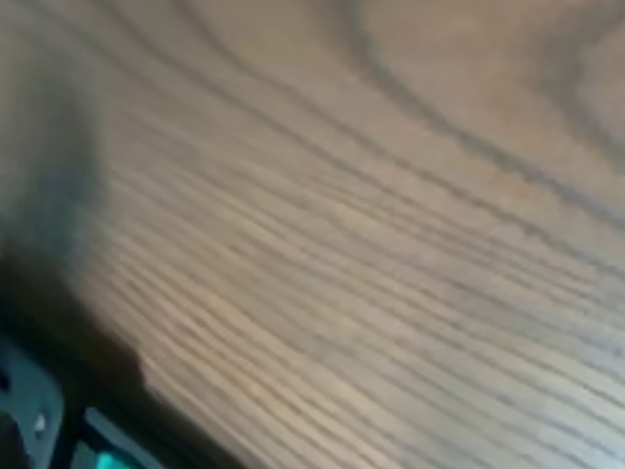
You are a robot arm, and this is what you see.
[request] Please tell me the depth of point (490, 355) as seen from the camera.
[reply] 27.5 centimeters or so.
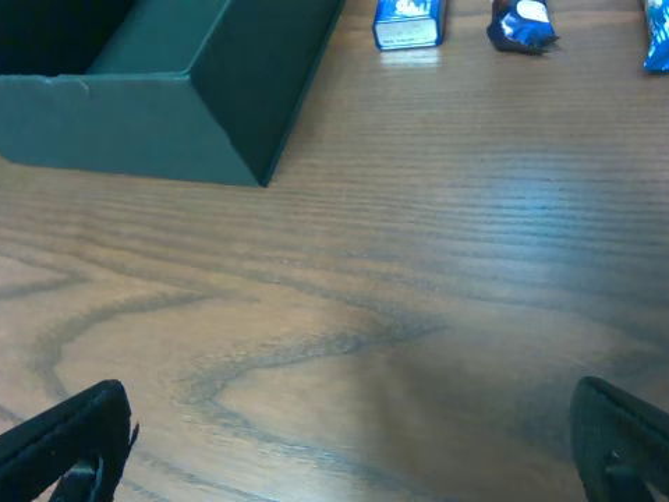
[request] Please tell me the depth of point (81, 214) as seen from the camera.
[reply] 27.9 centimeters or so.
